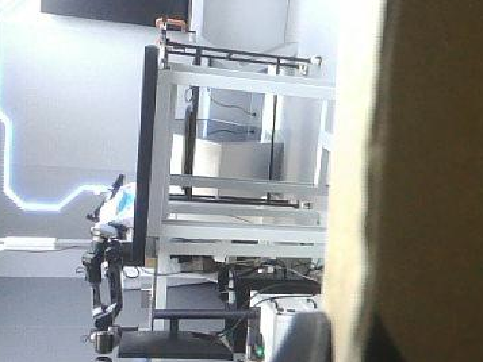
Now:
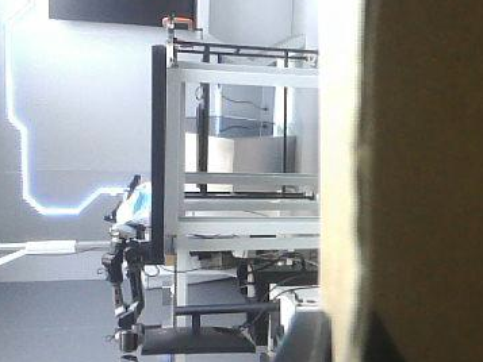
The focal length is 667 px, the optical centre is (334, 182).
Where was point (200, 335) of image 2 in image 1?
[178, 340]
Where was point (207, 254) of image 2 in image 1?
[188, 258]
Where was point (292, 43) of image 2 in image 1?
[285, 51]
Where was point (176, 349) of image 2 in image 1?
[153, 352]
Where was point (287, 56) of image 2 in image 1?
[279, 63]
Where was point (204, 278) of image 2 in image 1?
[184, 282]
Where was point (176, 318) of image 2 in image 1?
[154, 321]
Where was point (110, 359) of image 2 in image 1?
[84, 360]
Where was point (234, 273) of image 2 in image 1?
[215, 278]
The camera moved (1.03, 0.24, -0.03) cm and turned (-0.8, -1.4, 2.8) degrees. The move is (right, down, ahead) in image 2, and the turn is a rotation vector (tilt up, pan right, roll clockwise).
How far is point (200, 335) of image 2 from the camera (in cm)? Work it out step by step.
In image 1: (178, 340)
Lens distortion: small
Without the rotation = (178, 340) rotated by (0.8, 1.4, -2.8) degrees = (203, 336)
Shift in x = 203 − 200 = 3 px, too small to triangulate
Depth by eye ≈ 323.7 cm
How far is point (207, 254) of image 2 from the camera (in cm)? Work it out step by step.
In image 1: (188, 258)
Lens distortion: small
Without the rotation = (188, 258) rotated by (0.8, 1.4, -2.8) degrees = (209, 255)
Shift in x = 209 − 207 = 2 px, too small to triangulate
Depth by eye ≈ 365.0 cm
